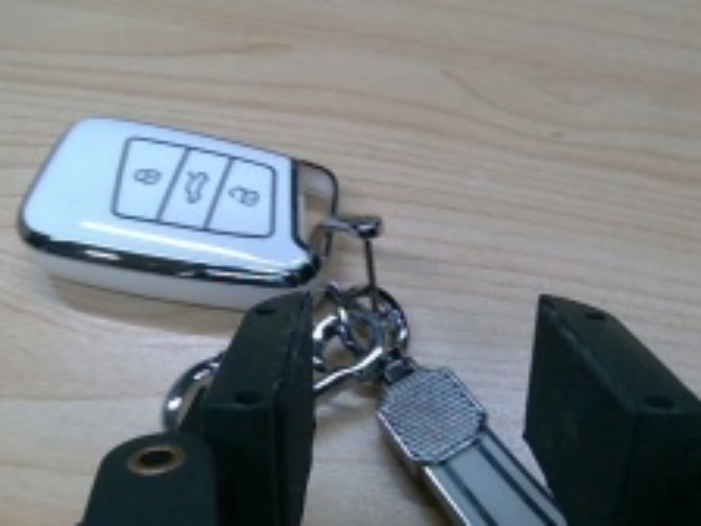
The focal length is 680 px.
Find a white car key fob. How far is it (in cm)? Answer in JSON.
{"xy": [173, 214], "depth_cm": 13.9}
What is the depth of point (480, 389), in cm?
13.7
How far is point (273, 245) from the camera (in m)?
0.136
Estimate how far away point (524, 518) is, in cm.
11.3
